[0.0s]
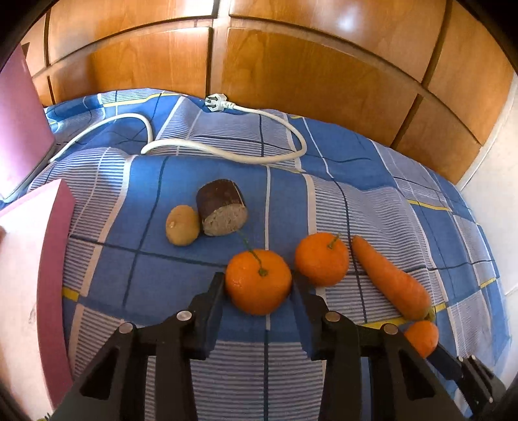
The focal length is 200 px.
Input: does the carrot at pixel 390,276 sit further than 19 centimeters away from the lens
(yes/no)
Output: No
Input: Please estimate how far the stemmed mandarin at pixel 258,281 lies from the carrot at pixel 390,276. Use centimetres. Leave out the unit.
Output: 11.1
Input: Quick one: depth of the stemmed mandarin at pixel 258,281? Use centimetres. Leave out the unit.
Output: 10.0
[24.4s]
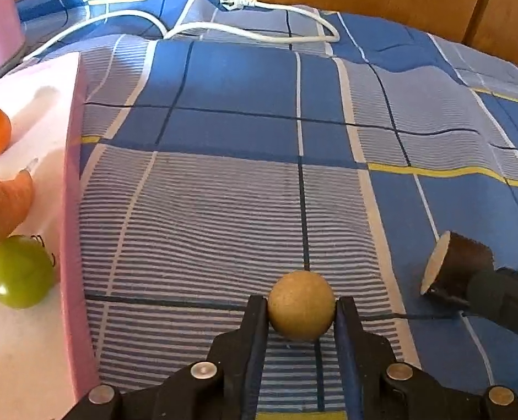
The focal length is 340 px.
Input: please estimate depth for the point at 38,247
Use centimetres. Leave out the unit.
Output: 12.8
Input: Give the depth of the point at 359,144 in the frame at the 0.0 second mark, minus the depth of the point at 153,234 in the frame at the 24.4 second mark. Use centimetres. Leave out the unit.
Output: 10.0
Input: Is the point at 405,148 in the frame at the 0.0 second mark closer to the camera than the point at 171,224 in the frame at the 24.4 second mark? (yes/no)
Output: No
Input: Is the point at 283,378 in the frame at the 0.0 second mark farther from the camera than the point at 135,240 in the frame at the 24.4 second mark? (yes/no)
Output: No
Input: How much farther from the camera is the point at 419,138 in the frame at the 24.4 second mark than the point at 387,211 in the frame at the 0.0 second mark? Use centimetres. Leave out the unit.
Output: 5.1
